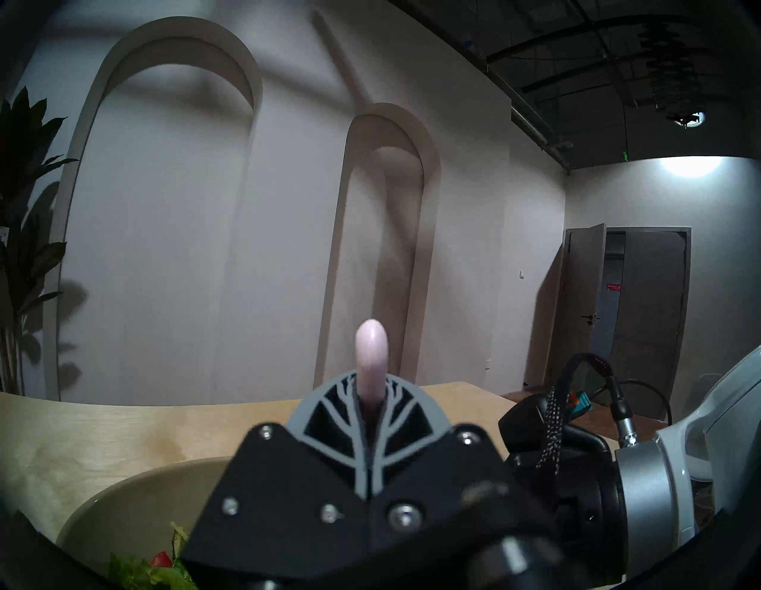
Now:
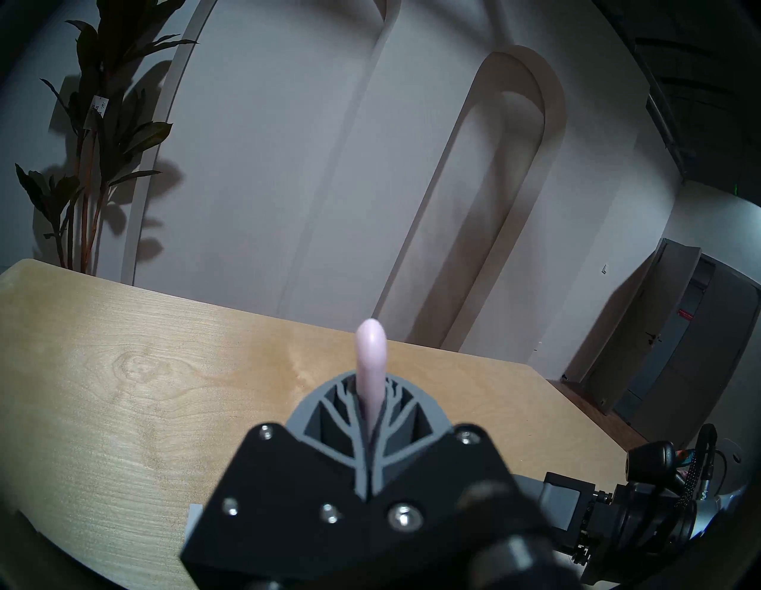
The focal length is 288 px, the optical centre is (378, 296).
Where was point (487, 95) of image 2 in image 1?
[364, 155]
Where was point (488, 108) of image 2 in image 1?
[367, 166]
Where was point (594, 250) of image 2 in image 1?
[504, 262]
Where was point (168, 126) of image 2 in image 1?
[63, 245]
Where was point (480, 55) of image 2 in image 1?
[346, 121]
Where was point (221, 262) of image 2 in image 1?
[140, 373]
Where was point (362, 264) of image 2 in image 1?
[288, 337]
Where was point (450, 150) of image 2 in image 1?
[344, 211]
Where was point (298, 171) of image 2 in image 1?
[200, 263]
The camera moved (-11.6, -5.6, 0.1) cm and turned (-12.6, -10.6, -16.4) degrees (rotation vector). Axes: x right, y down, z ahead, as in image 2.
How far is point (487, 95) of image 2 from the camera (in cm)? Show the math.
In image 1: (364, 155)
Lens distortion: too large to triangulate
Depth ~ 174.8 cm
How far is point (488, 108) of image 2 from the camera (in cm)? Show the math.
In image 1: (367, 166)
Lens distortion: too large to triangulate
Depth ~ 179.2 cm
